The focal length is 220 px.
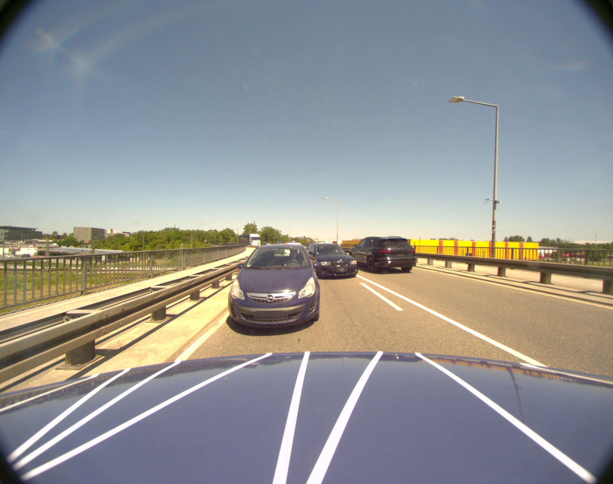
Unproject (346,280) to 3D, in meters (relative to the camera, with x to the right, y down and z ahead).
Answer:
(1.61, 1.49, 8.97)

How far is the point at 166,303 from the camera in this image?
139 inches

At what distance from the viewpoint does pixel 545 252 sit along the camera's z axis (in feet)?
28.6

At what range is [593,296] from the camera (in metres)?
5.55

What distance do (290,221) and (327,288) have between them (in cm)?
5842

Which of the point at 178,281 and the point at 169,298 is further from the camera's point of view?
the point at 178,281

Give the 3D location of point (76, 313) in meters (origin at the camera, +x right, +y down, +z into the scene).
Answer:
(-4.80, 1.44, 4.48)

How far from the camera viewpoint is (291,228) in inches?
2571

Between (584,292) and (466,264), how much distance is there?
10.7 ft

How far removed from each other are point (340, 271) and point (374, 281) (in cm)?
140

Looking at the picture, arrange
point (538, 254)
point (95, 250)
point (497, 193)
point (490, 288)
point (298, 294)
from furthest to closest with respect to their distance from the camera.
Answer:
point (95, 250)
point (497, 193)
point (538, 254)
point (490, 288)
point (298, 294)

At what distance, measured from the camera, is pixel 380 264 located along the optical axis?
907 centimetres

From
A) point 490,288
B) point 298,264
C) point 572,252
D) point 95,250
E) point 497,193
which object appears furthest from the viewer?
point 95,250

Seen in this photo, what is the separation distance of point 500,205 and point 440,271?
16.0 ft

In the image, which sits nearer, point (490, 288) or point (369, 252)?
point (490, 288)

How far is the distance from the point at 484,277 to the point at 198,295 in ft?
33.4

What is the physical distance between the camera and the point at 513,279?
800 cm

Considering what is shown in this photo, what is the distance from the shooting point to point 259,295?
11.4 feet

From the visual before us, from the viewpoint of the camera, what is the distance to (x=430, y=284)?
7.86 m

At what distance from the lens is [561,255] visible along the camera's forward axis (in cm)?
821

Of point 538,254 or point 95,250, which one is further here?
point 95,250

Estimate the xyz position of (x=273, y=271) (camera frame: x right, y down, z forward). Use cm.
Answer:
(-92, 71, 573)

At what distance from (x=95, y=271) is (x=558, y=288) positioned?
13.0 metres
